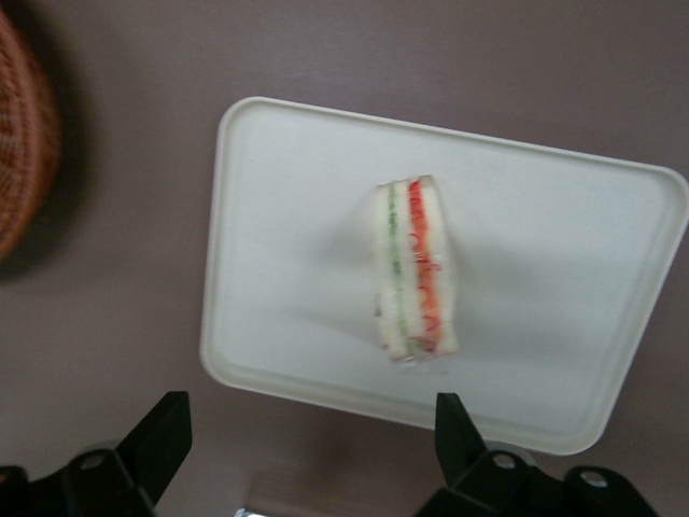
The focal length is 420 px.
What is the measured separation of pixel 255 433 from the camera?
1.409 ft

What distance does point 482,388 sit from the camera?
1.271ft

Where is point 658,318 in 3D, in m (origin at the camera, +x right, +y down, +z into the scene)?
(0.265, 0.046, 0.354)

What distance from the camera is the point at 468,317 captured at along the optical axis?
0.371 metres

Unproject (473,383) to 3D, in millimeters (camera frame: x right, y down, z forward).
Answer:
(117, 111, 387)

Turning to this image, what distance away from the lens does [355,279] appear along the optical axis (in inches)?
14.73

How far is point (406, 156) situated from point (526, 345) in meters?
0.198

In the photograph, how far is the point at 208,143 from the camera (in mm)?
358

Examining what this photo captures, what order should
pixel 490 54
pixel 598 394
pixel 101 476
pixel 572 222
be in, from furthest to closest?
pixel 598 394 > pixel 572 222 > pixel 490 54 > pixel 101 476

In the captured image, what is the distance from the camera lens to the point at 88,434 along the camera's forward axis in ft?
1.485

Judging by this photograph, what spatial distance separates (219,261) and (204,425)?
7.17 inches

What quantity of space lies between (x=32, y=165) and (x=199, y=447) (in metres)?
0.309

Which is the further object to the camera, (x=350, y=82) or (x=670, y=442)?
(x=670, y=442)

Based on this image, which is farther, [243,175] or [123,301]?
[123,301]

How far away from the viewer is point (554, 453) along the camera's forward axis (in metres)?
0.395

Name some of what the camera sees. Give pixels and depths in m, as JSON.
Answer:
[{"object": "sandwich", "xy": [416, 268], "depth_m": 0.313}, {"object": "tray", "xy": [292, 217], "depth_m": 0.366}]

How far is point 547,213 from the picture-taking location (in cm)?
34.2

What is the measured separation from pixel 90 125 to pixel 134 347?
213mm
